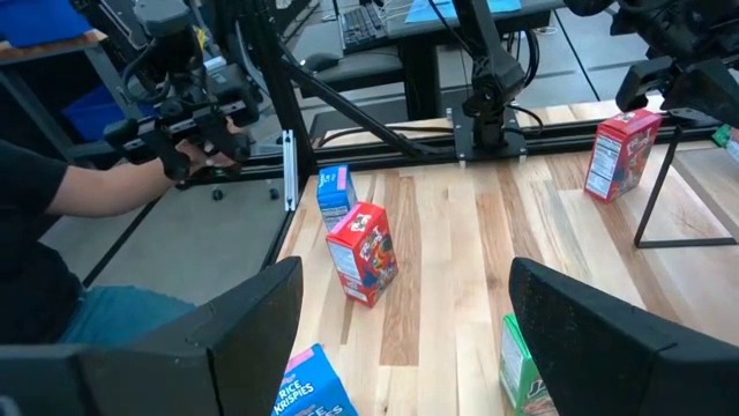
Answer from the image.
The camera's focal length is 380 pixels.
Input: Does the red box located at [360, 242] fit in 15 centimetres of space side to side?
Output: yes
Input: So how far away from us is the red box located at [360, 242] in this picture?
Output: It's 43.9 centimetres away.
